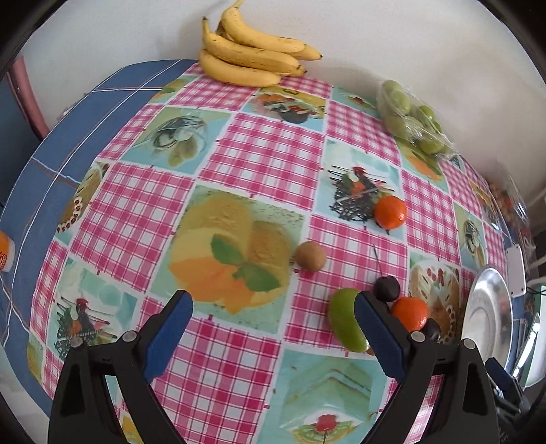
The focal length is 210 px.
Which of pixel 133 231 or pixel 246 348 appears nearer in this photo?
pixel 246 348

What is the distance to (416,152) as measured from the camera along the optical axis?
29.2cm

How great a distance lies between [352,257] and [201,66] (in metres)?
0.395

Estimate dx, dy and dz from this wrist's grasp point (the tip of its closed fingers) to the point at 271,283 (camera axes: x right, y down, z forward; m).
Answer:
(-0.001, 0.007, 0.045)

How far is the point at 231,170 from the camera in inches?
8.50

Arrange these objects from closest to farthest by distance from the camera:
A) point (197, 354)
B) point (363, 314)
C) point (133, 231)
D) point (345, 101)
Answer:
1. point (363, 314)
2. point (197, 354)
3. point (133, 231)
4. point (345, 101)

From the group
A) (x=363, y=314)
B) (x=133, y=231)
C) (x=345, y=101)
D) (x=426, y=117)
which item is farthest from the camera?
(x=345, y=101)

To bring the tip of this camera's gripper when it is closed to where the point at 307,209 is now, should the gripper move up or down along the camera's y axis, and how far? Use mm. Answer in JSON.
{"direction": "up", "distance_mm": 61}

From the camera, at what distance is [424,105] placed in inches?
10.36

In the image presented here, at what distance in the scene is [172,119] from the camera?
0.239 m

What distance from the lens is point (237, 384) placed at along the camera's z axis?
137 mm

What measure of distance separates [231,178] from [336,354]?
0.200 metres

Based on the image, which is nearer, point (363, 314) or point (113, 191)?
point (363, 314)

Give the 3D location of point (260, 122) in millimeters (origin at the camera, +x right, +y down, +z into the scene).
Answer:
(-15, -149, 251)

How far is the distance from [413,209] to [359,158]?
3.97 inches

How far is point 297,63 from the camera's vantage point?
9.83 inches

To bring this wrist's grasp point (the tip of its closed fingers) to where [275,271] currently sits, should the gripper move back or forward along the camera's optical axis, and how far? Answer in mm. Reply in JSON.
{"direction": "forward", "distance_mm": 50}

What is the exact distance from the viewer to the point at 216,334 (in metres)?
0.152

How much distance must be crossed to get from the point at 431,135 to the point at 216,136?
342mm

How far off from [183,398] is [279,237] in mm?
171

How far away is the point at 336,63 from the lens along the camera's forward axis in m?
0.301

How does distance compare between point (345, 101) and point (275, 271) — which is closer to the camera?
point (275, 271)

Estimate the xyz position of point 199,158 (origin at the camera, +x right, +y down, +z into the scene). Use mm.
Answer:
(-82, -86, 217)

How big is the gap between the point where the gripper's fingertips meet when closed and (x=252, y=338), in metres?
0.058

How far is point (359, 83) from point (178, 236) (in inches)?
17.28

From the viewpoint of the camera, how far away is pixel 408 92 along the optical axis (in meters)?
0.276

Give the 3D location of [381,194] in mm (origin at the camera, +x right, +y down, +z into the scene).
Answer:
(137, -50, 234)
